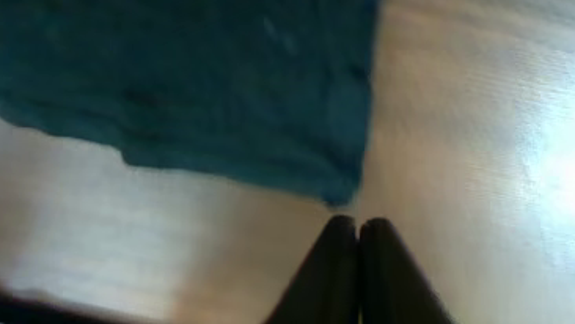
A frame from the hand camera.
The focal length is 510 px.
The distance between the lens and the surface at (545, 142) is 226 millimetres.
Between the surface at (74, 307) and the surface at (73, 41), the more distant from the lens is the surface at (74, 307).
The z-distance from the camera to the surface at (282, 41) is 231 millimetres.
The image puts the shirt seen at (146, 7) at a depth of 240 millimetres.
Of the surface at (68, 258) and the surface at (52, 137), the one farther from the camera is the surface at (68, 258).
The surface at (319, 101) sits 247 millimetres from the camera.
